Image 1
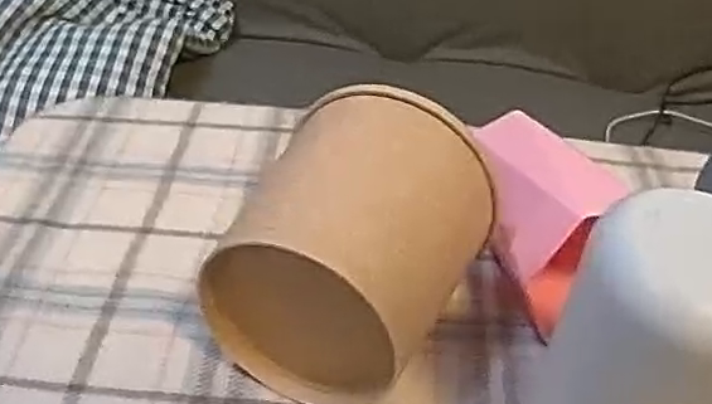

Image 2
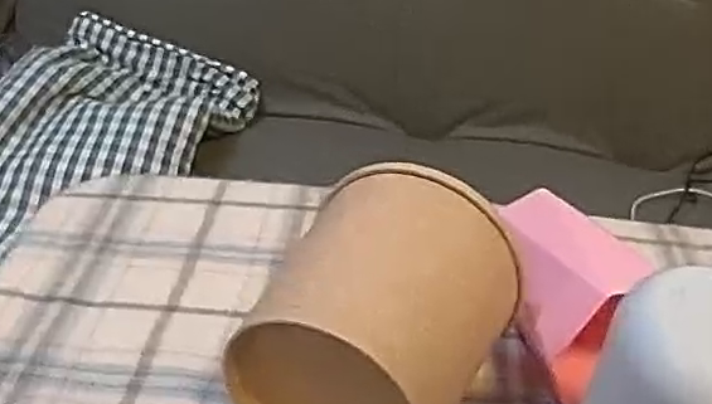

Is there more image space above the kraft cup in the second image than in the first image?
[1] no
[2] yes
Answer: 2
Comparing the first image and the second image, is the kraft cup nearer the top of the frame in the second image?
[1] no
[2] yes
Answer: 1
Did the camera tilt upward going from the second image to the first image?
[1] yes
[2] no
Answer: 2
